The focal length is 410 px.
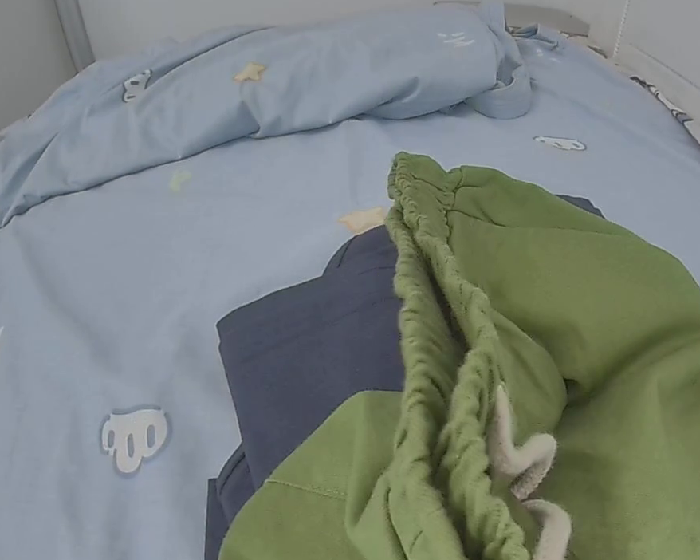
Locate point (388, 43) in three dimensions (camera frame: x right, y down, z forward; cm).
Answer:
(2.7, -26.9, 47.1)

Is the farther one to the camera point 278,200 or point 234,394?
point 278,200

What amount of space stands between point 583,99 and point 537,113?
0.09m

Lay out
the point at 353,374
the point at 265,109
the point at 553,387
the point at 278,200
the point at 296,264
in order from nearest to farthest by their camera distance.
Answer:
the point at 553,387
the point at 353,374
the point at 296,264
the point at 278,200
the point at 265,109

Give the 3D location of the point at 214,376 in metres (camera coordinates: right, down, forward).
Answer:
(-0.075, 0.048, 0.228)

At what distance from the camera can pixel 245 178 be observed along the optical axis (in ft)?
1.31

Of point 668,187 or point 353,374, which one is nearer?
point 353,374

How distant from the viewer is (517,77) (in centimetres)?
45.3

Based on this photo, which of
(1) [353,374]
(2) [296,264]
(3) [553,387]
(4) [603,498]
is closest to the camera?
(4) [603,498]

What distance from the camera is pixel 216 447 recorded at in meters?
0.19

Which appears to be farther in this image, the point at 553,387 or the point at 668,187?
the point at 668,187

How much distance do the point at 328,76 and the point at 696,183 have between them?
38.5 cm

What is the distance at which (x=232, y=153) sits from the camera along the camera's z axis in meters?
0.45

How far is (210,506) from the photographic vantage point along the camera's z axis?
172 millimetres

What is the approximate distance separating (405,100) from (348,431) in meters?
0.39

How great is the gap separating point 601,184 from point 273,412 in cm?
31.3

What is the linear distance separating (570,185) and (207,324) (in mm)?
290

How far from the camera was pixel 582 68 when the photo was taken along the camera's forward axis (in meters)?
0.58

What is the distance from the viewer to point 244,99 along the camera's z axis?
0.45 m

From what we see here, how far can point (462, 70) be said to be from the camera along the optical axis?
1.393 ft

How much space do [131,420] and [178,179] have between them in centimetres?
27.7

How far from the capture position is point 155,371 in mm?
241

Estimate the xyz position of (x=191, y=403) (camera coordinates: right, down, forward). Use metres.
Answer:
(-0.086, 0.059, 0.218)
